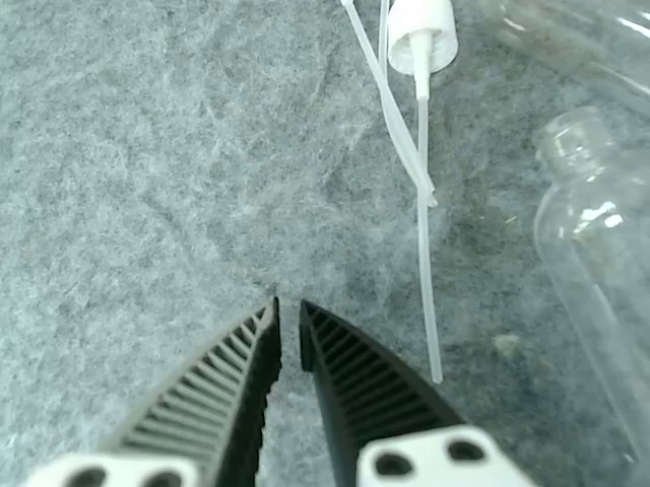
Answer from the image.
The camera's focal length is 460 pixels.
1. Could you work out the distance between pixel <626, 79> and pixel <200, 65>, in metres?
It's about 0.140 m.
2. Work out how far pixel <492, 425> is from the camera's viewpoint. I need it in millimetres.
Estimated at 130 mm.
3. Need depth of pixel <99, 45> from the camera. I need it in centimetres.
Roughly 17.8 cm from the viewpoint.
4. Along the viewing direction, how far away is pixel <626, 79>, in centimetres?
13.8 cm.
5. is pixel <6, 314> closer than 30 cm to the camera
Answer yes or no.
yes
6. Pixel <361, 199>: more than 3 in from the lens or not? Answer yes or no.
yes
